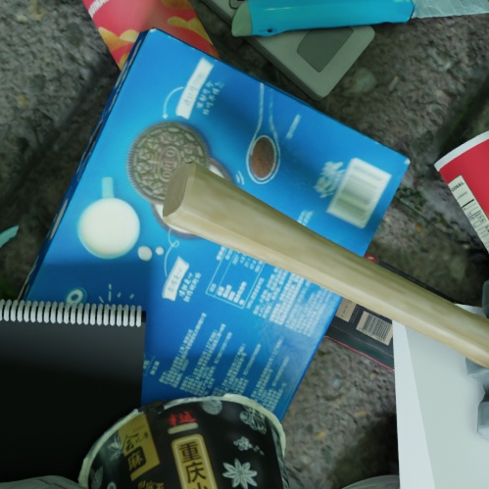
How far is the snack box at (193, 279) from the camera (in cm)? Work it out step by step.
Endpoints: (295, 97), (143, 401)
Actual span ~ 22.7 cm
Span in the image = sqrt((295 - 143)**2 + (401 - 97)**2) = 340 px
Focal length ~ 900 px
Depth = focal length * actual span / span in the image = 900 * 22.7 / 340 = 60.1 cm
